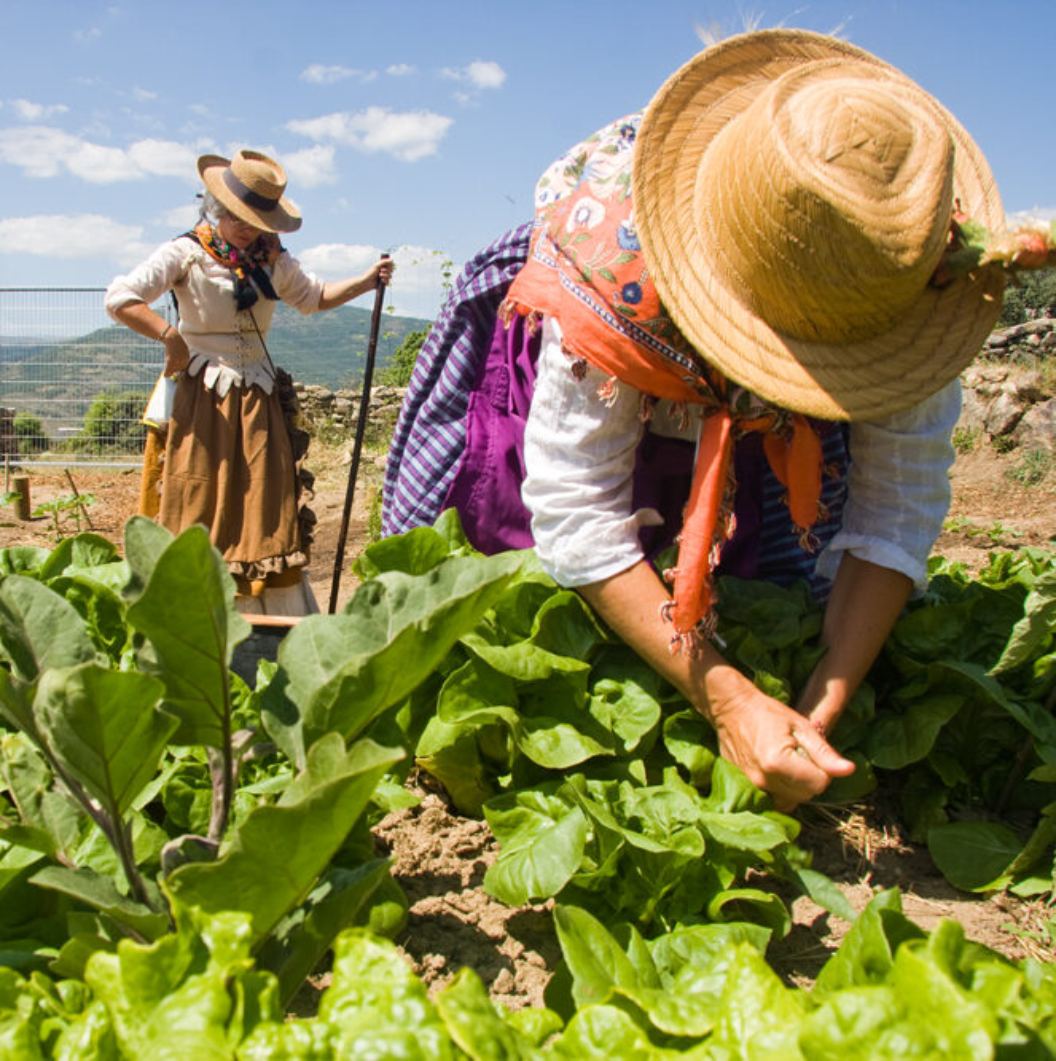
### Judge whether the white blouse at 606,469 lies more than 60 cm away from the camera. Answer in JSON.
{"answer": true}

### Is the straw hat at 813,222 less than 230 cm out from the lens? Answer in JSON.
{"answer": true}

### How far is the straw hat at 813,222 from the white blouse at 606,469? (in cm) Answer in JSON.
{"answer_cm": 32.6}

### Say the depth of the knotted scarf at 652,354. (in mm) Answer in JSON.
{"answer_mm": 1413}

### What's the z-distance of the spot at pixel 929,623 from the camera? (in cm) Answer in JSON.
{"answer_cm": 156.8}

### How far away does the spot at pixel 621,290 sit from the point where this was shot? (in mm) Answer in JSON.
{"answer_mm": 1413}

